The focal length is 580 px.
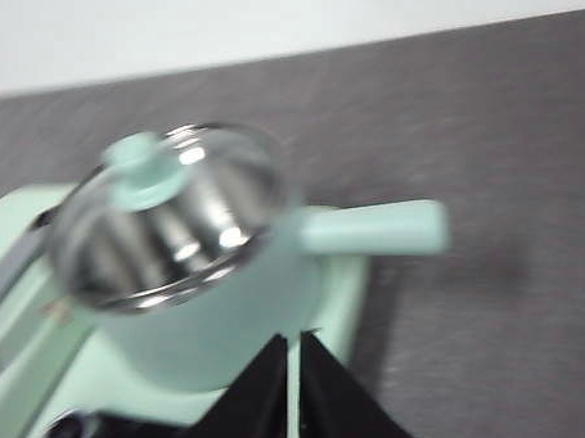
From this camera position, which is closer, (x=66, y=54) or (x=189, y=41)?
(x=189, y=41)

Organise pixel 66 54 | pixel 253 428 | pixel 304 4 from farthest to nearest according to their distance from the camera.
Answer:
1. pixel 66 54
2. pixel 304 4
3. pixel 253 428

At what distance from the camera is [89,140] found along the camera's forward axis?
76.1 centimetres

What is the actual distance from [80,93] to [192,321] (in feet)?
2.260

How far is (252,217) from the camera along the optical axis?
0.321m

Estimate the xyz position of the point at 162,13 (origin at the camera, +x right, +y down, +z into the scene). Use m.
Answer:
(-0.180, -0.286, 0.805)

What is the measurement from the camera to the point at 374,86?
0.654 metres

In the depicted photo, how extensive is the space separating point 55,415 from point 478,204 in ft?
1.134

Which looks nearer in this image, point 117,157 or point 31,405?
point 117,157

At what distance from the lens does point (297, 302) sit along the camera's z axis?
13.67 inches

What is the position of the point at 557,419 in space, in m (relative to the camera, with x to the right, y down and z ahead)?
(0.150, 0.114, 0.333)

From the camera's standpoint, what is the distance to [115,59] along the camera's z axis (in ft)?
2.898

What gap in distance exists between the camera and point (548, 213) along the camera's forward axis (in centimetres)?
44.4

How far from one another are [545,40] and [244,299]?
19.02 inches

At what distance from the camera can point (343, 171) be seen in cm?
55.6

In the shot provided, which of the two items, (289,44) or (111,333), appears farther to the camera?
(289,44)

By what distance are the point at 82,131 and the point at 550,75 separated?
0.581 meters

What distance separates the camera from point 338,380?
0.323 ft

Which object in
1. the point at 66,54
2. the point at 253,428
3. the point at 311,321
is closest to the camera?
the point at 253,428

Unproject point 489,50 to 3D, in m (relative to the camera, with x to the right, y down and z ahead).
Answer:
(0.216, -0.185, 0.637)

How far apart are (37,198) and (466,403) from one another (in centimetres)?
38.5

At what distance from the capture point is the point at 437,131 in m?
0.558

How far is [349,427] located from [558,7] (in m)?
0.693
